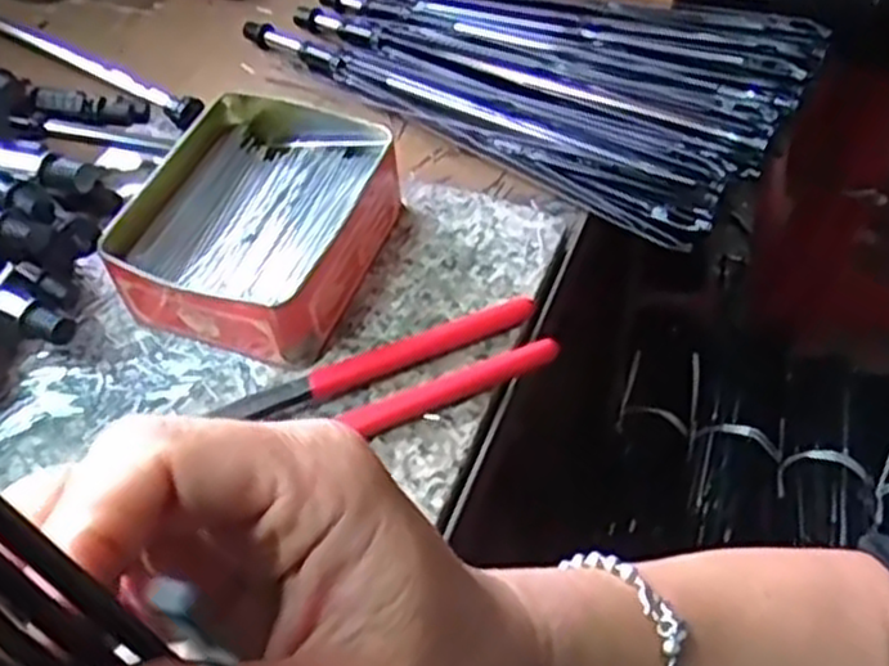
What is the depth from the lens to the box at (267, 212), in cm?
43.9
